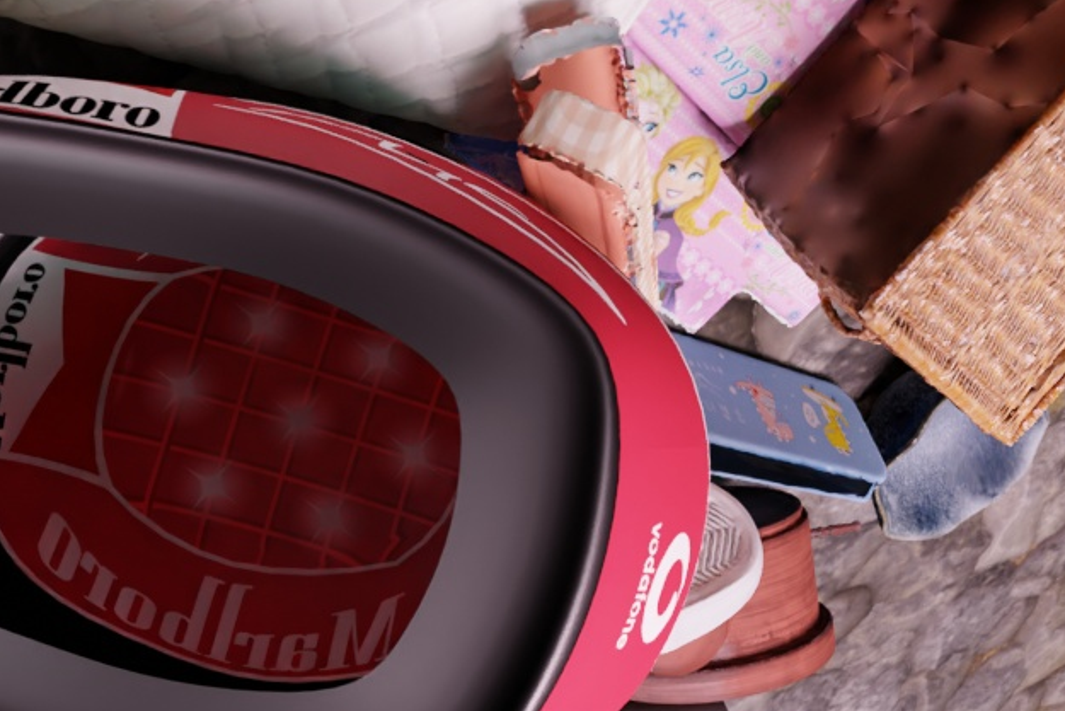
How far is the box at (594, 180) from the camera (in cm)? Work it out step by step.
Endpoints: (609, 18), (631, 284)
True span: about 9.1 cm
Apparent span = sqrt((631 - 609)^2 + (284 - 18)^2) = 267 px
Focal length: about 1560 px
Depth = focal length * true span / apparent span = 1560 * 9.1 / 267 = 53.2 cm
